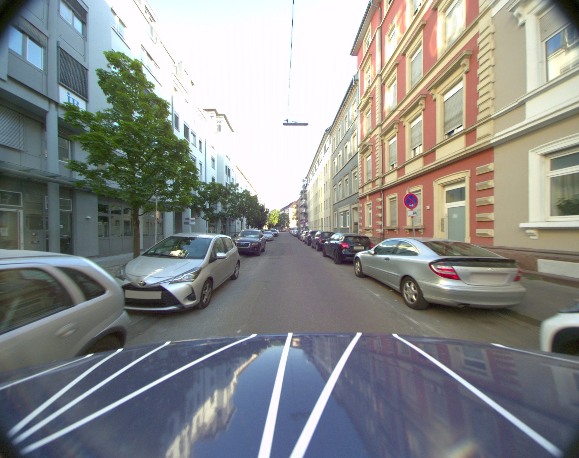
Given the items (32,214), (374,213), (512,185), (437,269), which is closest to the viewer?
(437,269)

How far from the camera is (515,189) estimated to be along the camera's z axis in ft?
19.4

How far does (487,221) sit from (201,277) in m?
8.67

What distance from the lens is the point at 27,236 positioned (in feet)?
26.2

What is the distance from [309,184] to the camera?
54.1 metres

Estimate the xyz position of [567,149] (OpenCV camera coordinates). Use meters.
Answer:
(6.59, -1.94, 4.84)

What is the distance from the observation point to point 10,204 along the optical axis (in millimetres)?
8949

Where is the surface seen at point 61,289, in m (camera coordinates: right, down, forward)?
(-2.00, 0.51, 1.78)

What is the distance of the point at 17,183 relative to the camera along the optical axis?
7.72 metres

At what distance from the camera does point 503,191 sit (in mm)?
6239

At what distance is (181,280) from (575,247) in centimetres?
870

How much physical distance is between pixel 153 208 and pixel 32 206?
18.7 ft

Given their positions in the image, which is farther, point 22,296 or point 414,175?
point 414,175

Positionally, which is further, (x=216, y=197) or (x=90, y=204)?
(x=216, y=197)

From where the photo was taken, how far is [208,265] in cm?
453

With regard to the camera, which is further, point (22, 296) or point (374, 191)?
point (374, 191)

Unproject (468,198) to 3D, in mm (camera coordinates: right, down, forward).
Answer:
(6470, -1172, 7403)

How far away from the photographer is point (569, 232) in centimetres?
467

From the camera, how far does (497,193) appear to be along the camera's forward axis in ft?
21.1

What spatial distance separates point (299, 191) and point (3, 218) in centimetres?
5802

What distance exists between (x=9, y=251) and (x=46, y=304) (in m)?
10.3

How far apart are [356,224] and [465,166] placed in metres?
12.7

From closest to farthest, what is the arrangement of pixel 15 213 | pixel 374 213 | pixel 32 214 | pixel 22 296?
1. pixel 22 296
2. pixel 15 213
3. pixel 32 214
4. pixel 374 213
